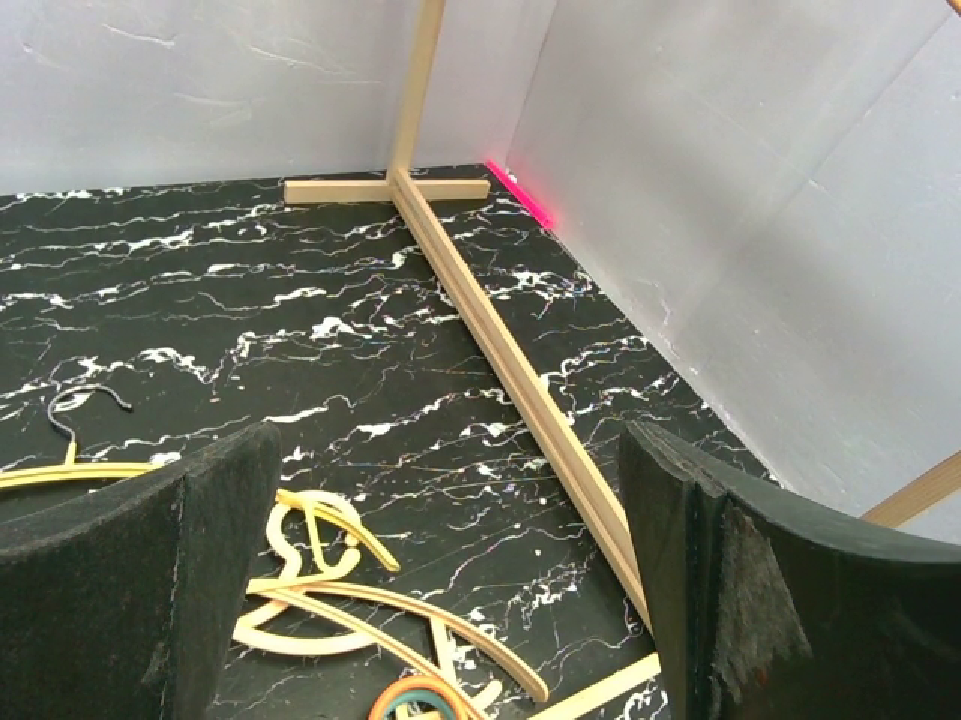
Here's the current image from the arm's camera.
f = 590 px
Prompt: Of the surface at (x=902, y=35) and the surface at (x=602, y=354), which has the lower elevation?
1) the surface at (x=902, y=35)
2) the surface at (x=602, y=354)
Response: 2

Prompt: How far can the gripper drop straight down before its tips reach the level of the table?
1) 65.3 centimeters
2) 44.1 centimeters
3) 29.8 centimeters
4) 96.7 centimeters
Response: 3

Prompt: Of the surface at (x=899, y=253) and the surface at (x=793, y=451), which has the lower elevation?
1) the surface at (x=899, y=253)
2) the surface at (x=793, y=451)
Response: 2

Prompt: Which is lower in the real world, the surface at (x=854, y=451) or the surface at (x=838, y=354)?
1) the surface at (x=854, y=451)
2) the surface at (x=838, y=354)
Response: 1

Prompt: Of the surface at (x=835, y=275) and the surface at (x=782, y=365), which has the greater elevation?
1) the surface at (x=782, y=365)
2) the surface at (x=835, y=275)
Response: 2

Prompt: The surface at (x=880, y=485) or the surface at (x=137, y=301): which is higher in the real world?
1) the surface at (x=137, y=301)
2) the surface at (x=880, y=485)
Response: 2

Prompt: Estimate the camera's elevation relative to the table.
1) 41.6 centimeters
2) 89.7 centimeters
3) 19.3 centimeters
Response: 1

